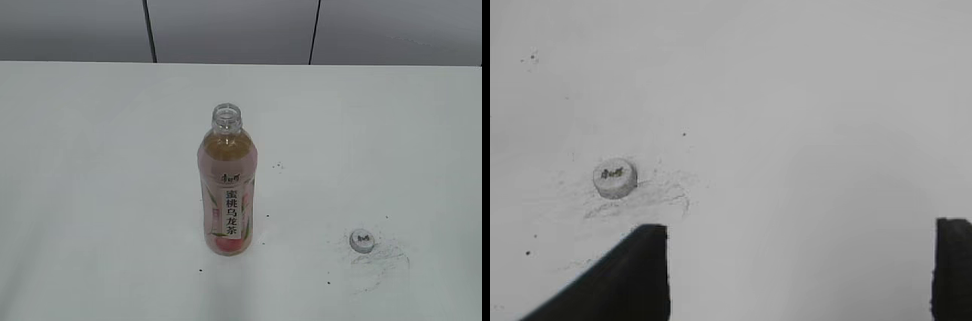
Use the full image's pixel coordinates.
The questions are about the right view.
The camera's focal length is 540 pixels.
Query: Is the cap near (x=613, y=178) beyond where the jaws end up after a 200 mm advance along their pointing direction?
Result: yes
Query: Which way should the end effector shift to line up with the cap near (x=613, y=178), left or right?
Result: Left, judging by the image.
